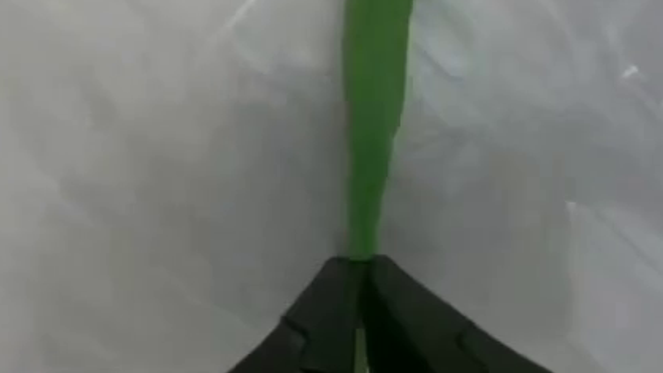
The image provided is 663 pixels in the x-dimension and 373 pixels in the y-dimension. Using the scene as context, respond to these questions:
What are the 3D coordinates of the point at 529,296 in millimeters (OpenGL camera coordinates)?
(42, -23, -110)

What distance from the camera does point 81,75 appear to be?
0.097 meters

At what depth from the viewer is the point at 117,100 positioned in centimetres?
9.8

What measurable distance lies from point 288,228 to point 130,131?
0.037 meters

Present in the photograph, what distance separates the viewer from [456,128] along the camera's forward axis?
10.4 centimetres

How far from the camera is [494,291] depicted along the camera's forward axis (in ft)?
0.358

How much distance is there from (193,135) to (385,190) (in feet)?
0.131

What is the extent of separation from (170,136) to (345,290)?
4.6 cm

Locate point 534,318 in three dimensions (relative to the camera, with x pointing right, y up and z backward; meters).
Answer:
(0.043, -0.028, -0.111)

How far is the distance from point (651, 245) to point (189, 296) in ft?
0.322

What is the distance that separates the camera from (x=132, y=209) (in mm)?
101

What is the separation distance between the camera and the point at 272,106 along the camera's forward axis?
101 mm

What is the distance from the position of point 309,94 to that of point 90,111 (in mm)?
43

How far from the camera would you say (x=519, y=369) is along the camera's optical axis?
2.45 inches

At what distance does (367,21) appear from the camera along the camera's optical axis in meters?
0.098

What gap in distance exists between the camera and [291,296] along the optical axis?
0.347 ft

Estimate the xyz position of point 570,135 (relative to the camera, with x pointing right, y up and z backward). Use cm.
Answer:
(4.9, 1.1, -10.6)

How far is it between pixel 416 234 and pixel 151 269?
55mm
